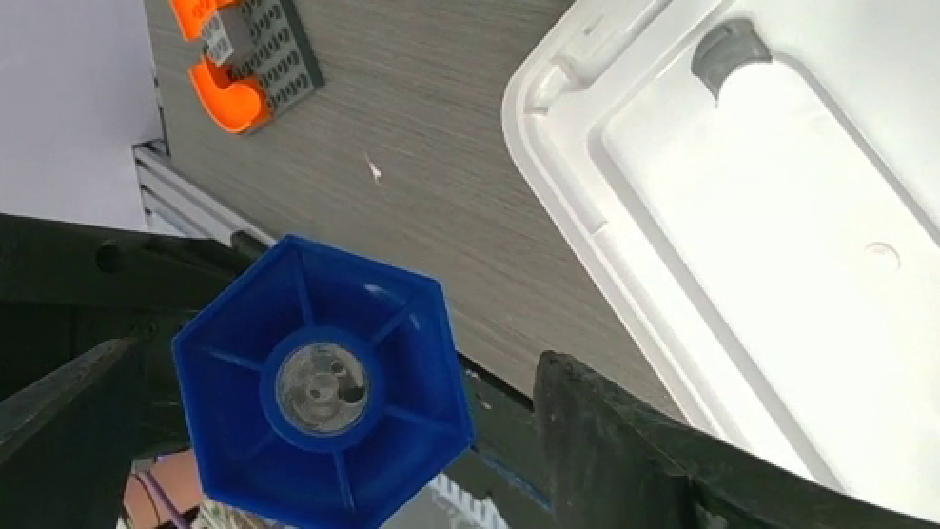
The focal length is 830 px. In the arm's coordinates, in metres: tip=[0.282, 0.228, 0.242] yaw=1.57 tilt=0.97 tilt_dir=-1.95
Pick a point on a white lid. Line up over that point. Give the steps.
White lid: pixel (859, 231)
Where the gripper would land: (384, 331)
Error right in the image ≈ 0.002 m
Error up in the image ≈ -0.052 m, after correcting for the viewing angle (in raw pixels, the point is above the landing spot)
Image right, in the arm's axes = (cos(yaw), sin(yaw)) = (cos(1.57), sin(1.57)) = (0.001, 1.000)
Image up, in the arm's axes = (-sin(yaw), cos(yaw)) = (-1.000, 0.001)
Move = error right × image right + error up × image up = 0.002 × (0.001, 1.000) + (-0.052) × (-1.000, 0.001) = (0.052, 0.002) m
Goal = tip + move = (0.282, 0.228) + (0.052, 0.002) = (0.334, 0.230) m
Length of the move = √(0.052² + 0.002²) = 0.052 m
Lined up to begin with (within 0.02 m)? 0.052 ≥ 0.02, so no
